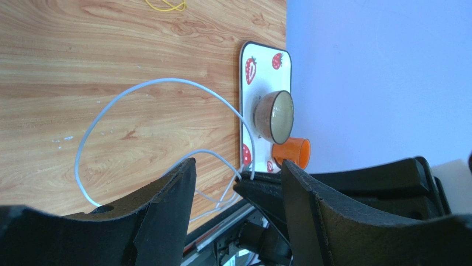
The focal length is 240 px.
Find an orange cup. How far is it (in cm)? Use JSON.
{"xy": [291, 152], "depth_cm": 65.4}
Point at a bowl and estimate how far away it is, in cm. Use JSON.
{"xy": [274, 115], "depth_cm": 54.1}
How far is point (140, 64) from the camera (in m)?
0.335
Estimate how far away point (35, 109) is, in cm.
24.5
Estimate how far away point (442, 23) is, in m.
0.541
